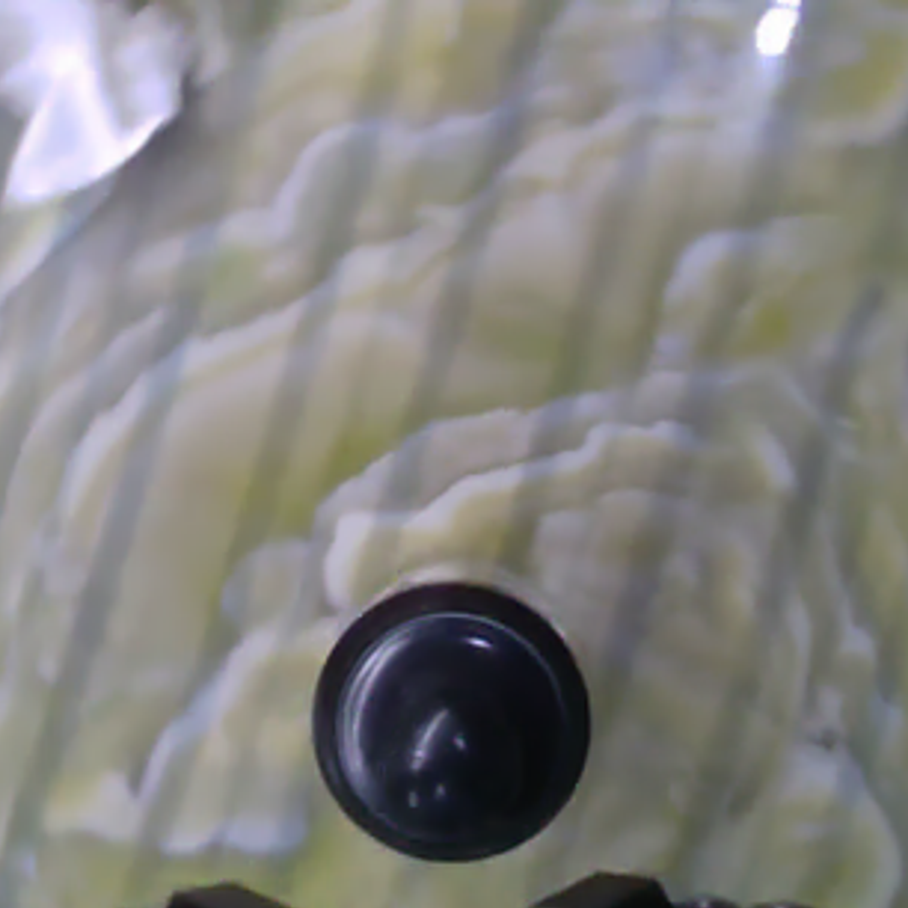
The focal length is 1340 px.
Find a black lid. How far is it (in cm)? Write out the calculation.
Pixel: (449, 695)
Edges: (316, 722), (589, 722)
Size in the image = 589 − 316 = 273 px
Actual size ≈ 6.2 cm
Distance = focal length × actual size ÷ size in the image = 1340 × 6.2 ÷ 273 = 30.4 cm
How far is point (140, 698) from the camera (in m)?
0.418
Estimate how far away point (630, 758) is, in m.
0.415
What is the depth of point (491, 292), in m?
0.411
